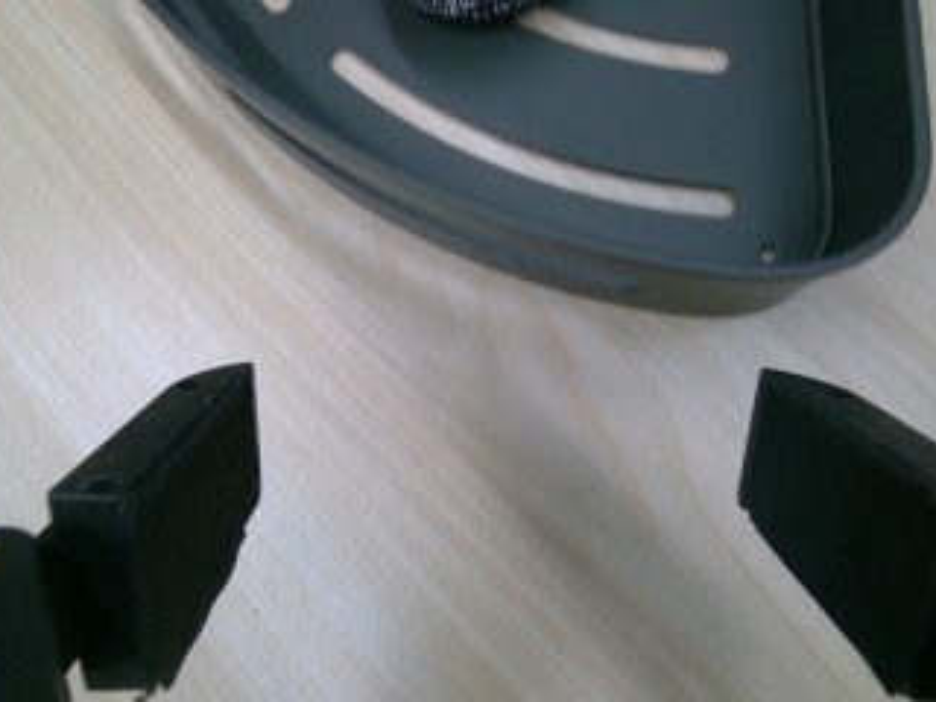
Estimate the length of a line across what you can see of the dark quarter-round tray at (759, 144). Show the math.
Physical size: about 14.0 cm
Edge pixels: (299, 157), (928, 157)
Size in pixels = 928 - 299 = 629 px
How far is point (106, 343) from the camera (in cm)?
17.7
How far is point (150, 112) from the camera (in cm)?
18.4
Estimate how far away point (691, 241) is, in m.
0.163
